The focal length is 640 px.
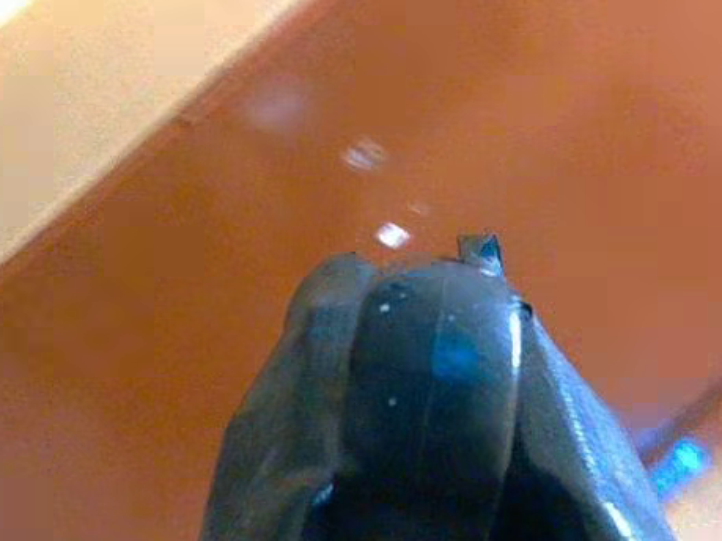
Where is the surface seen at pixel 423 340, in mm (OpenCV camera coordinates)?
(6, 7, 61)

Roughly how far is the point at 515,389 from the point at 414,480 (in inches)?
0.52

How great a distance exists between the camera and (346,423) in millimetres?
62

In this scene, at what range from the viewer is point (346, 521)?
0.060 m

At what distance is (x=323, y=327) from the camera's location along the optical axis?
7.0cm

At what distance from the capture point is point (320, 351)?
0.226ft

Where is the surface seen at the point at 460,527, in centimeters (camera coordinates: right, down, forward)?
(0.9, 2.4, 6.0)

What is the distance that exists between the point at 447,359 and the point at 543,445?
12 millimetres

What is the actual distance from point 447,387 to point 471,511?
12mm

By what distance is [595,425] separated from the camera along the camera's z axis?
0.211ft

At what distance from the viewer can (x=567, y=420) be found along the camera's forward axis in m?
0.062

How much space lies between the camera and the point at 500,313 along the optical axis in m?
0.065

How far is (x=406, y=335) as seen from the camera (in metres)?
0.062

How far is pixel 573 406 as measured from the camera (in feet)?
0.210

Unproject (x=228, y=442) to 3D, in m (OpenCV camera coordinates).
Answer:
(-0.015, 0.019, 0.072)
